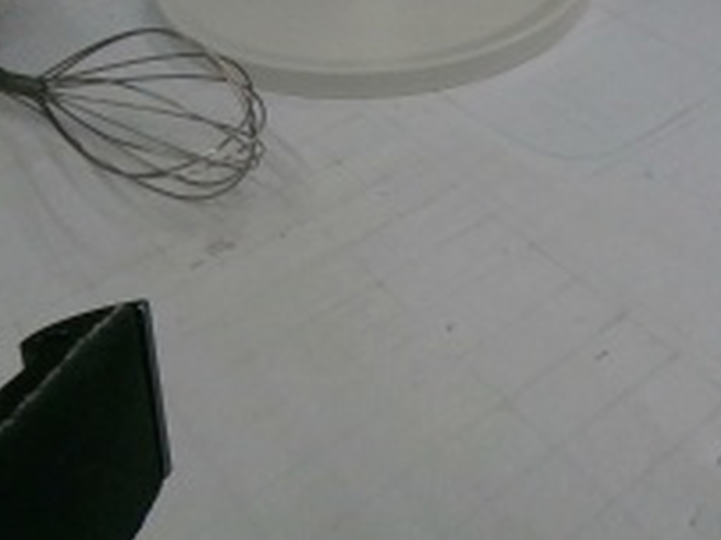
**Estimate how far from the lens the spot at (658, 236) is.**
I'd estimate 24.2 cm.

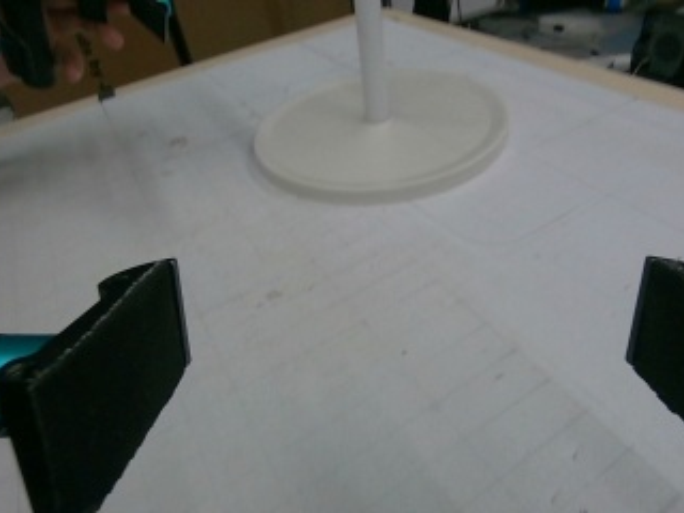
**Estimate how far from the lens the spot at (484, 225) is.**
I'd estimate 28.1 cm.

